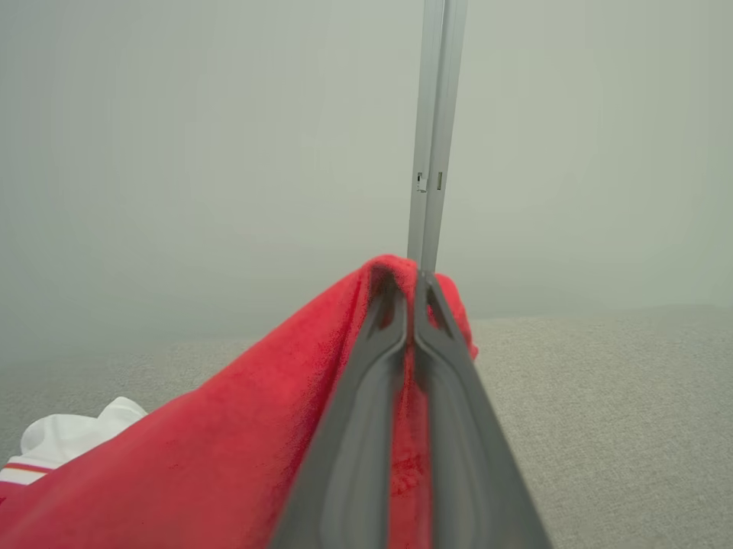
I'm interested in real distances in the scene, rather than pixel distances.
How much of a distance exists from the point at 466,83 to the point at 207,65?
1.366 feet

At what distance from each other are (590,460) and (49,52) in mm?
804

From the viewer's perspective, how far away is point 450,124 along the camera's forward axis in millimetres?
653

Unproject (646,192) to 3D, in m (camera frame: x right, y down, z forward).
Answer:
(0.621, -0.182, 0.765)

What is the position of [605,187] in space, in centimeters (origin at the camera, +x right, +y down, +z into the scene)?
(51.0, -18.5, 74.7)

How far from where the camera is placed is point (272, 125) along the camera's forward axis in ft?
1.980

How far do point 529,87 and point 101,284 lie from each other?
2.734 feet

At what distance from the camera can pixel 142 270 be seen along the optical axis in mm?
675

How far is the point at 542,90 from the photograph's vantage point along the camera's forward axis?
2.114 ft

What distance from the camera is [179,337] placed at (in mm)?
739

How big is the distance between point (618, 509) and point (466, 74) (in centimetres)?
63.4

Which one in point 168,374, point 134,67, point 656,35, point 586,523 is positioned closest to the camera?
point 586,523

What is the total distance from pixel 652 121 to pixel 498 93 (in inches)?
13.82

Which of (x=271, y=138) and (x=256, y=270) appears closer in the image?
(x=271, y=138)

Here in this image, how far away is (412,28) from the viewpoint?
570 millimetres

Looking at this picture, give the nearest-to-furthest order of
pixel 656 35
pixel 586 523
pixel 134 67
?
pixel 586 523
pixel 134 67
pixel 656 35

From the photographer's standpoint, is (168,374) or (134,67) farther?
(134,67)

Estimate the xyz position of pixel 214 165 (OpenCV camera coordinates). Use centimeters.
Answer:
(-24.5, -17.7, 61.7)

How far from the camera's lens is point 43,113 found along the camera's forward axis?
0.551m

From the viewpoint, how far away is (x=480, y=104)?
25.33 inches

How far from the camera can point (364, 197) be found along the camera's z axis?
26.72 inches

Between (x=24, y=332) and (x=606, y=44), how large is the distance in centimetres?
116.7

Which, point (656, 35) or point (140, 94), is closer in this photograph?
point (140, 94)
